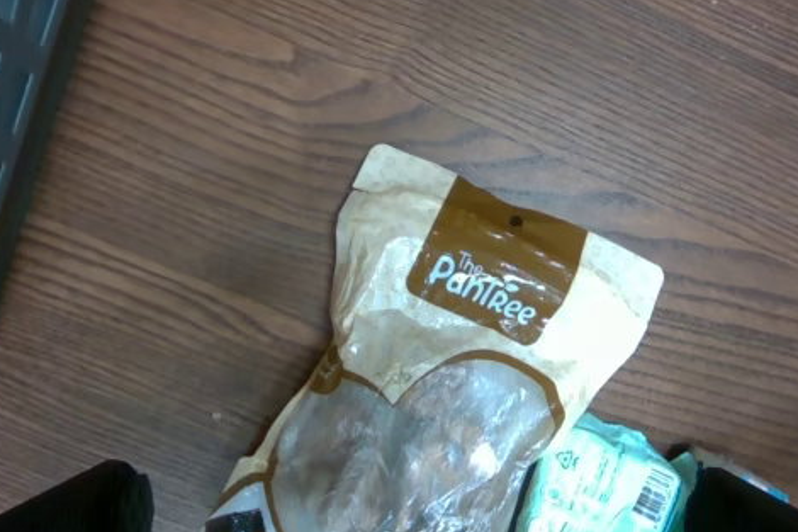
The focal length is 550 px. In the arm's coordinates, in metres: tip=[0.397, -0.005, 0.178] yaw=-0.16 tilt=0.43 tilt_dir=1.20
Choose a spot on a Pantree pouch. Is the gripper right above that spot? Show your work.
Pantree pouch: pixel (494, 303)
Where the gripper would land: (376, 363)
Offset right in the image ≈ 0.054 m
Offset up in the image ≈ 0.026 m
Image right, in the arm's axes = (cos(yaw), sin(yaw)) = (cos(-0.16), sin(-0.16)) = (0.987, -0.159)
Image up, in the arm's axes = (-sin(yaw), cos(yaw)) = (0.159, 0.987)
Move = offset right · image right + offset up · image up = 0.054 · (0.987, -0.159) + 0.026 · (0.159, 0.987) = (0.057, 0.017) m
New position = tip + move = (0.397, -0.005) + (0.057, 0.017) = (0.454, 0.012) m
Distance to move = √(0.057² + 0.017²) = 0.059 m
Lined up (within 0.02 m)? 0.059 ≥ 0.02, so no
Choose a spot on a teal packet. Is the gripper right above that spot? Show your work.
Teal packet: pixel (591, 527)
Where the gripper would land: (376, 363)
Offset right in the image ≈ 0.107 m
Offset up in the image ≈ -0.085 m
Image right, in the arm's axes = (cos(yaw), sin(yaw)) = (cos(-0.16), sin(-0.16)) = (0.987, -0.159)
Image up, in the arm's axes = (-sin(yaw), cos(yaw)) = (0.159, 0.987)
Move = offset right · image right + offset up · image up = 0.107 · (0.987, -0.159) + (-0.085) · (0.159, 0.987) = (0.092, -0.101) m
New position = tip + move = (0.397, -0.005) + (0.092, -0.101) = (0.489, -0.106) m
Distance to move = √(0.092² + (-0.101)²) = 0.137 m
Lined up (within 0.02 m)? 0.137 ≥ 0.02, so no
